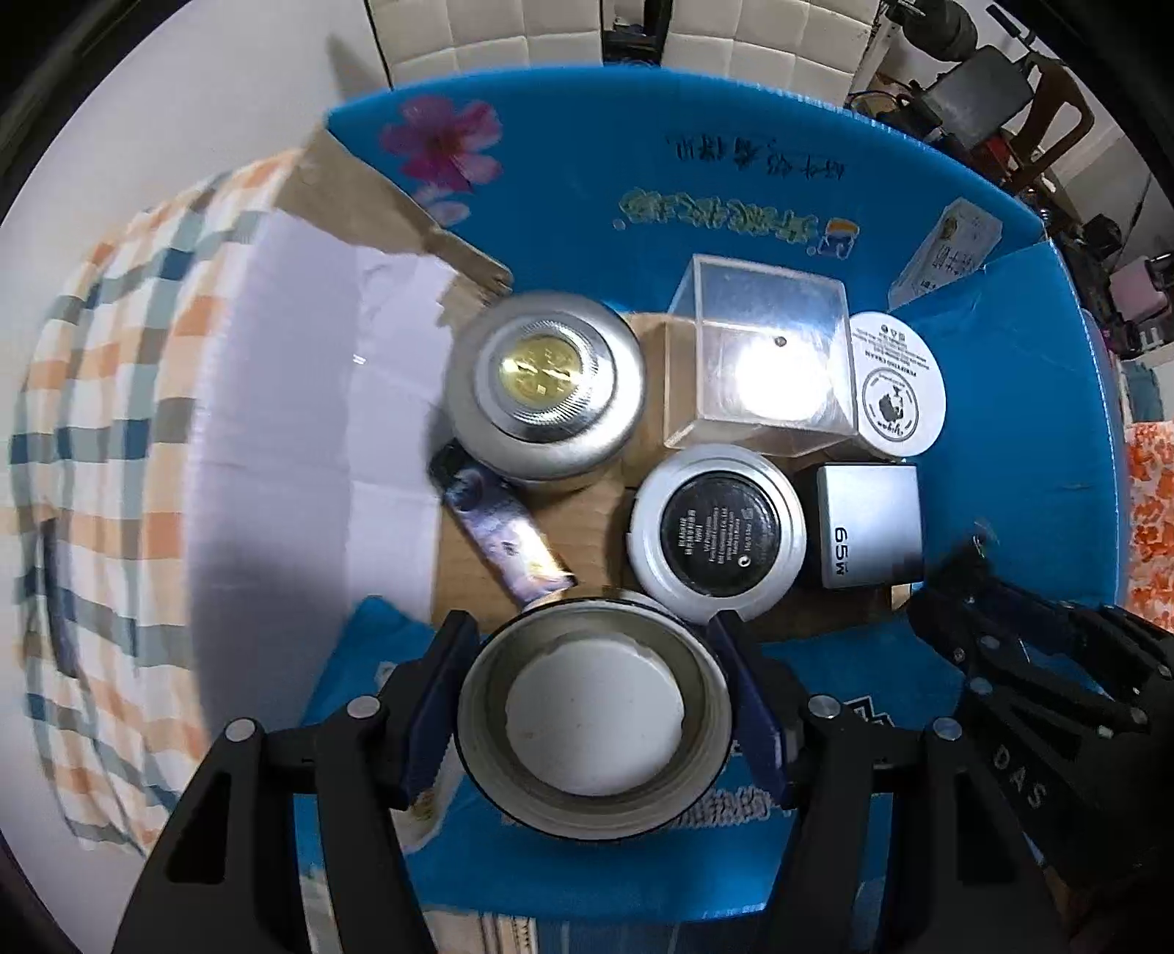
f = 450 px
Is the width of the silver tin seen at (552, 442) above 3 cm? Answer yes or no.
Yes.

For this image, determine the depth of the silver tin seen at (552, 442). Reply in plain English.
Depth: 14.3 cm.

